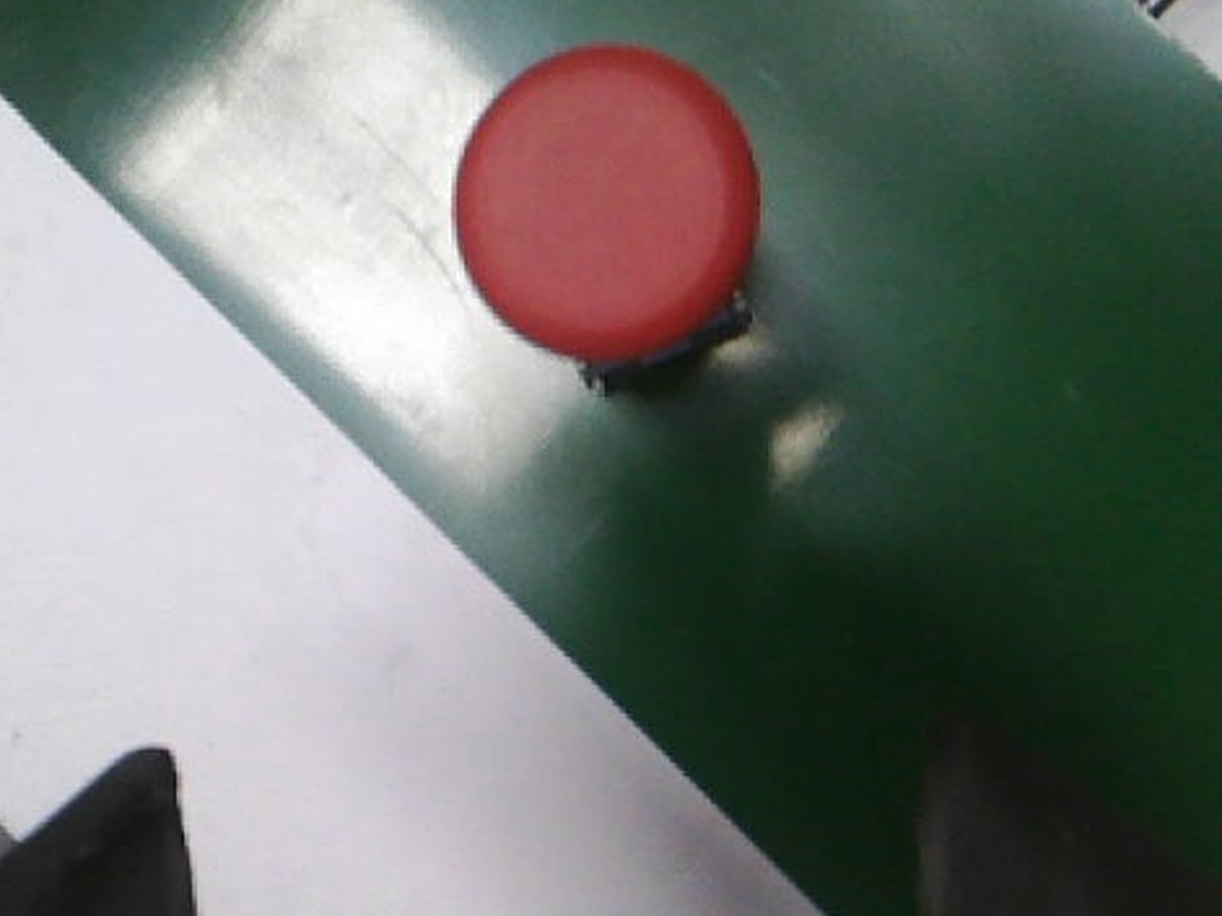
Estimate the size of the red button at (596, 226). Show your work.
Physical span ≈ 3.3 cm
Edge pixels: (540, 340), (678, 64)
Span in pixels = √((678 - 540)² + (340 - 64)²) = 309 px
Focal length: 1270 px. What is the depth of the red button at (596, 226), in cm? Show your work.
Depth = focal length × physical span / span in pixels = 1270 × 3.3 / 309 = 13.6 cm
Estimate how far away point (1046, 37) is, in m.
0.22
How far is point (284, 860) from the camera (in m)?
0.32
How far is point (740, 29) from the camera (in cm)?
22.4
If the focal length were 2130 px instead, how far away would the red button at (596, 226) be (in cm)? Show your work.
Depth = focal length × physical span / span in pixels = 2130 × 3.3 / 309 = 22.7 cm
